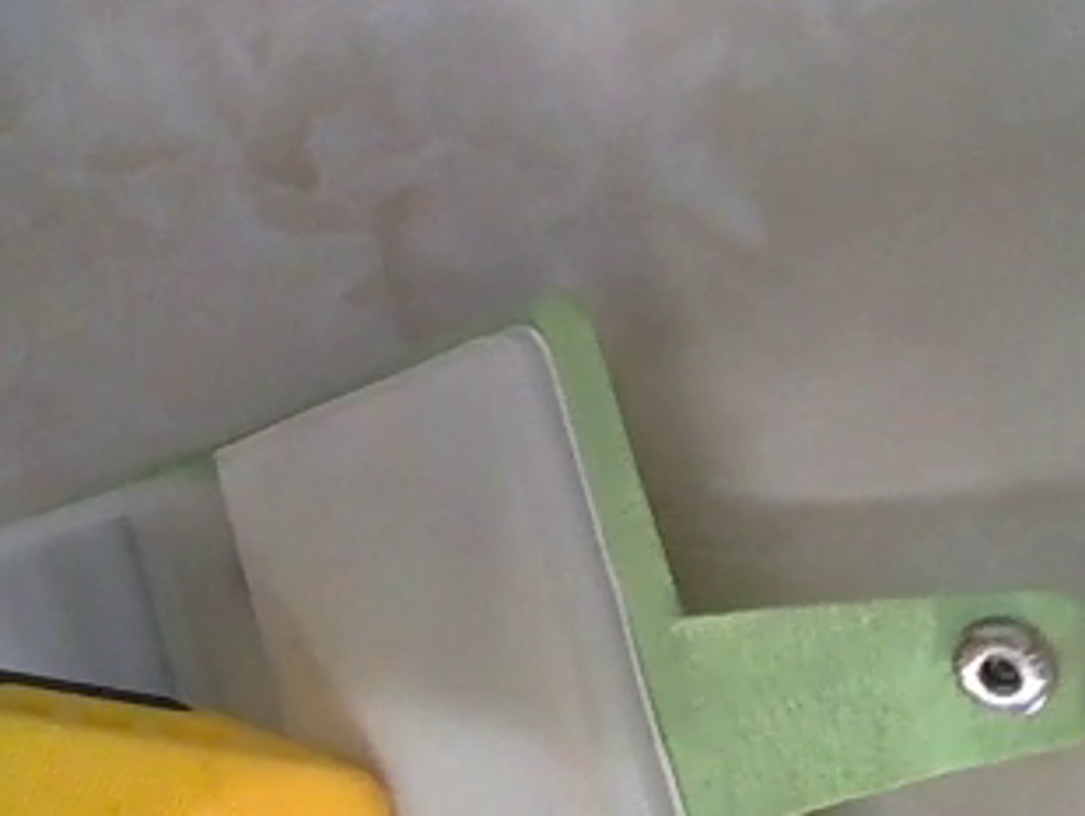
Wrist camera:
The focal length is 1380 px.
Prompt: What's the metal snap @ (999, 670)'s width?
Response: Roughly 11 mm

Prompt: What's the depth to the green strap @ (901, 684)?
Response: Roughly 147 mm

